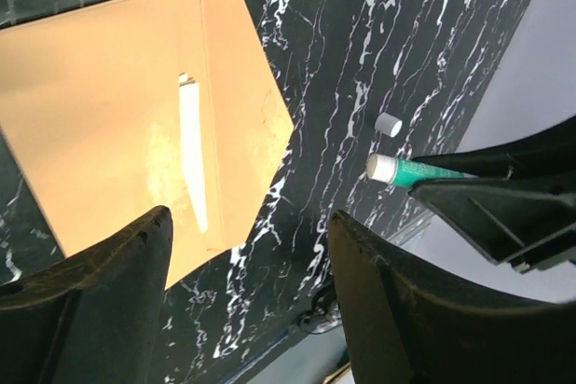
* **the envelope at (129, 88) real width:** 163 mm
